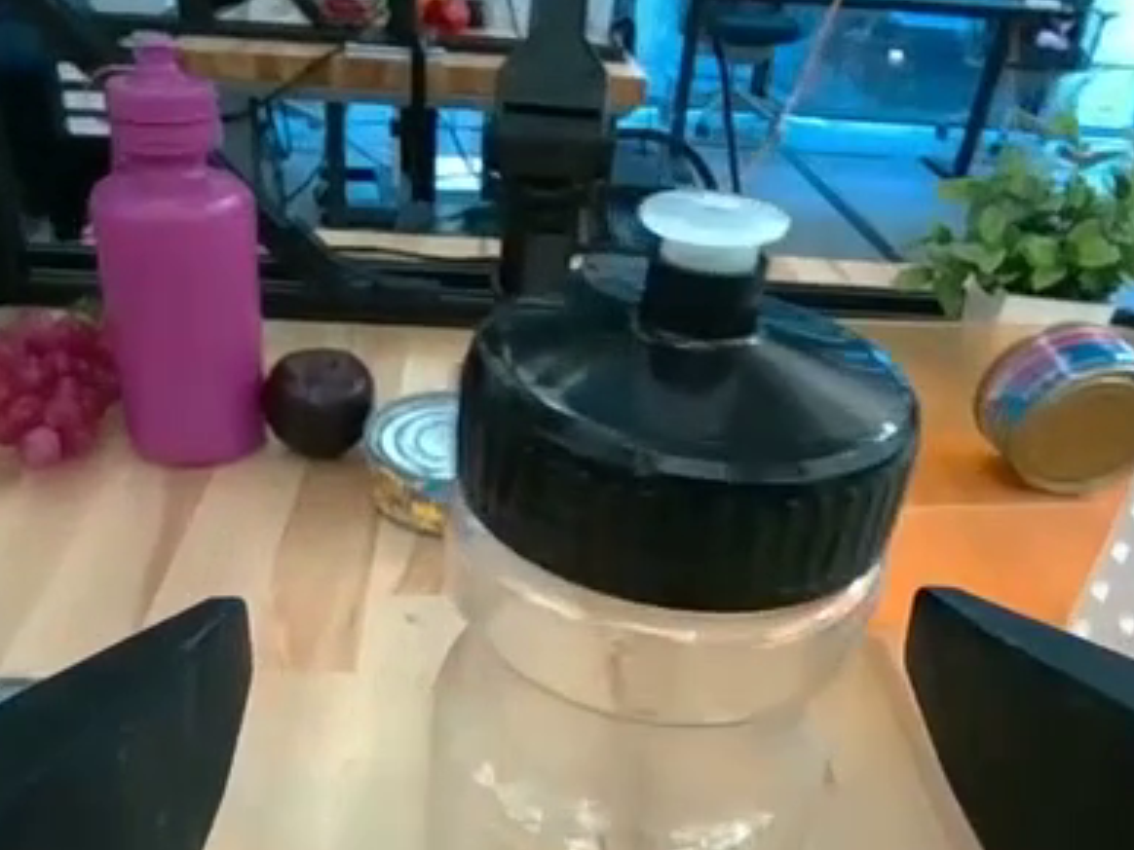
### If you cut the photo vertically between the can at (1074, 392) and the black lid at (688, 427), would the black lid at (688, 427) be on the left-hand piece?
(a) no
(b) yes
(b) yes

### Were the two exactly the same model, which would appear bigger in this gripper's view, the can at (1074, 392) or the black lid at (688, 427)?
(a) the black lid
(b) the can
(a) the black lid

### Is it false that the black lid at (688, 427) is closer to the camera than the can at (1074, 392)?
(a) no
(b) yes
(a) no

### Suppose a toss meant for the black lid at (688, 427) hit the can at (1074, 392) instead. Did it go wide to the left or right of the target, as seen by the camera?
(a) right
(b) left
(a) right

